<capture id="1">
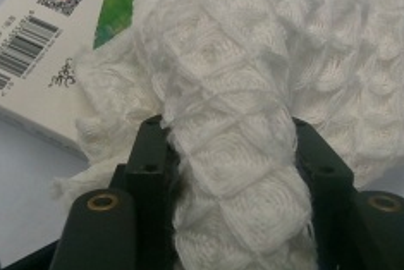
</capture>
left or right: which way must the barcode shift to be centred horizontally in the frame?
right
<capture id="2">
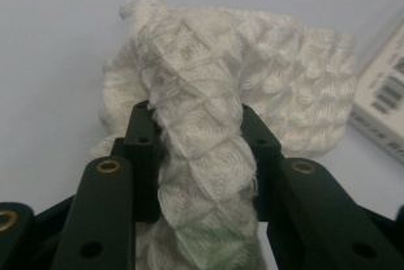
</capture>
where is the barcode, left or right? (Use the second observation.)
right
